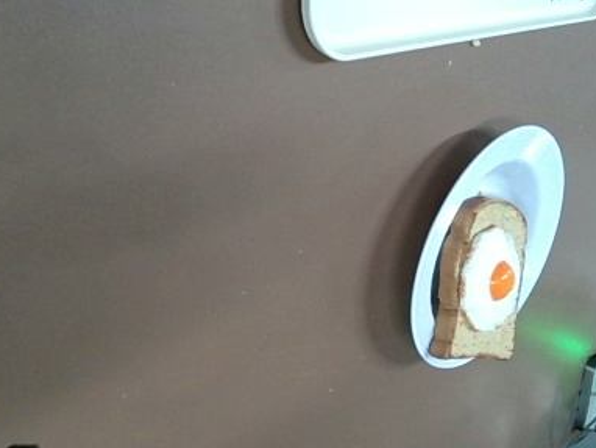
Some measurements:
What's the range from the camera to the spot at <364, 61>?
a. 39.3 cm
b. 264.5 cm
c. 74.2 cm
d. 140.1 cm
a
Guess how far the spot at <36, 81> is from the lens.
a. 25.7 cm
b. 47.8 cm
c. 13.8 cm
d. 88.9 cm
a
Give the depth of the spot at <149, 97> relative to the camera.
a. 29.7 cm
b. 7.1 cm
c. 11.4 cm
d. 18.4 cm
a
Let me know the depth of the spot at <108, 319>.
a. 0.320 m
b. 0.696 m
a
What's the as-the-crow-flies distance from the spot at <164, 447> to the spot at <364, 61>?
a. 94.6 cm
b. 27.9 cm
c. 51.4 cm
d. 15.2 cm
b
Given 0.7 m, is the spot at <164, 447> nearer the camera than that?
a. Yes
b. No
a
